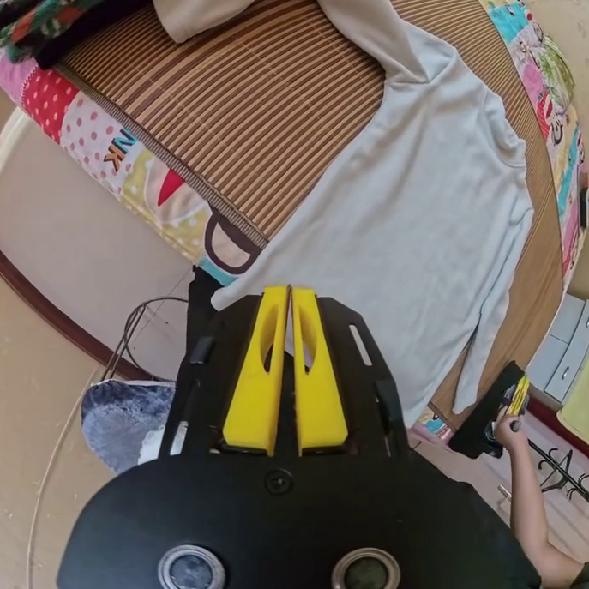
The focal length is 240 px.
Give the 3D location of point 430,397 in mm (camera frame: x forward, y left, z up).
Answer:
(478, -313, -235)

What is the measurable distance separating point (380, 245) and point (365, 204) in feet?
0.200

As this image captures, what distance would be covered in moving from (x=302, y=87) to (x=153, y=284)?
93.6 centimetres

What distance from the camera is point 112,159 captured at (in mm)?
199

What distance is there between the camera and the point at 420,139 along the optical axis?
11.11 inches

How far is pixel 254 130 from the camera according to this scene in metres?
0.230

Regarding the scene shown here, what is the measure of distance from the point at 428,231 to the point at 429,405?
454mm

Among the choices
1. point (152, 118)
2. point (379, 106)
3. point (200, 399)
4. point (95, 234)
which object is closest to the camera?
point (200, 399)

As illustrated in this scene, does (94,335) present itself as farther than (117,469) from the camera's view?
Yes

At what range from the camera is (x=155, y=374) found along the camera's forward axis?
1064 millimetres

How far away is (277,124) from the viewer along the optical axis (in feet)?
0.768

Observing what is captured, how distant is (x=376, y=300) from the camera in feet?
1.130

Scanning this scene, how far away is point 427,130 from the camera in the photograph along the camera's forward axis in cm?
28.2

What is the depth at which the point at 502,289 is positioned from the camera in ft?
1.508

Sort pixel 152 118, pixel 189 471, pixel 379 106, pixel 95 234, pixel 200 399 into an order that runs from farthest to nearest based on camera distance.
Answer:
pixel 95 234 > pixel 379 106 > pixel 152 118 > pixel 200 399 > pixel 189 471

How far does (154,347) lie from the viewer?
3.323 feet

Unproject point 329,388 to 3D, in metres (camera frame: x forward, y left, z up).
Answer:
(0.075, -0.012, -0.031)

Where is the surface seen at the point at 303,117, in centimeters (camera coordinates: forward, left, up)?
(24.0, -1.2, 20.6)

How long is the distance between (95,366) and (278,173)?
1184 mm

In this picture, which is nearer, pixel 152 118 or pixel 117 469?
pixel 152 118

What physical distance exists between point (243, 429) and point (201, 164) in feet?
0.837

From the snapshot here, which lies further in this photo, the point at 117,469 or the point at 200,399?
the point at 117,469

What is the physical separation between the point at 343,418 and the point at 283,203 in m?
0.245
